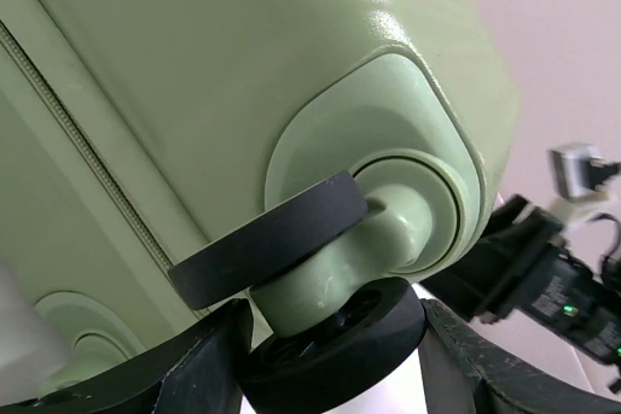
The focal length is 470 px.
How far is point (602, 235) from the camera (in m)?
0.679
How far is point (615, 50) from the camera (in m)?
0.655
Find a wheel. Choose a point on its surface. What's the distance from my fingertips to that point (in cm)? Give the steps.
Where the fingertips would meet: pixel (319, 302), depth ≈ 14.9 cm
Wheel: pixel (330, 353), depth ≈ 10.8 cm
Ahead = object depth - fingertip depth = 10.8 - 14.9 = -4.1 cm
Right of the fingertips ≈ 0.4 cm
Down from the fingertips ≈ 0.7 cm
Total distance = sqrt(ahead^2 + right^2 + down^2) = sqrt((-4.1)^2 + 0.4^2 + 0.7^2) = 4.2 cm
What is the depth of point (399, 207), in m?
0.150
